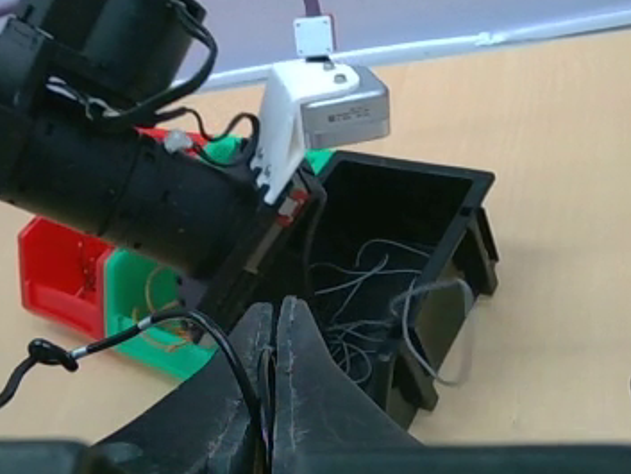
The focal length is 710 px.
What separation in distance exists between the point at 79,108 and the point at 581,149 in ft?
1.219

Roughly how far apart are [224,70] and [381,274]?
0.404 meters

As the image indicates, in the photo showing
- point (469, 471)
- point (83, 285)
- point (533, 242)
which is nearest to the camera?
point (469, 471)

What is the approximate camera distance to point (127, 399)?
51.3 centimetres

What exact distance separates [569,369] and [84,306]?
1.133ft

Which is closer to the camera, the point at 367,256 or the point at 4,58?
the point at 4,58

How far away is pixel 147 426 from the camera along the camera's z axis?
8.3cm

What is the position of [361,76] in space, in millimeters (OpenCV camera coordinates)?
(21, -74, 327)

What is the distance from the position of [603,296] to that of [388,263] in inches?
5.73

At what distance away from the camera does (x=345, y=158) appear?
0.488m

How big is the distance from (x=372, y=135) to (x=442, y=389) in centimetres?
17.9

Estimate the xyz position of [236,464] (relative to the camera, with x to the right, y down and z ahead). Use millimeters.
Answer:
(-8, 22, 68)

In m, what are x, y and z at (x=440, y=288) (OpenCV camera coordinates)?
(0.070, 0.029, 0.398)

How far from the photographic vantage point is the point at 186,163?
326mm

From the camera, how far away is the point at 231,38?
0.770 meters

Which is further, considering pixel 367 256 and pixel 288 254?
pixel 367 256

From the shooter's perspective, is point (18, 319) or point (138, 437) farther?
point (18, 319)

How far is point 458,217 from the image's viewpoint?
409 millimetres

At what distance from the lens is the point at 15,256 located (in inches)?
27.62

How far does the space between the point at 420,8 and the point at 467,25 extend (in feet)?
0.156

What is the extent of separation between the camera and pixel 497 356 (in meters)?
0.430

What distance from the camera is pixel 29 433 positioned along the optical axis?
0.525 m

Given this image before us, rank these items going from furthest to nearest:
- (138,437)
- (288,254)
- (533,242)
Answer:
1. (533,242)
2. (288,254)
3. (138,437)
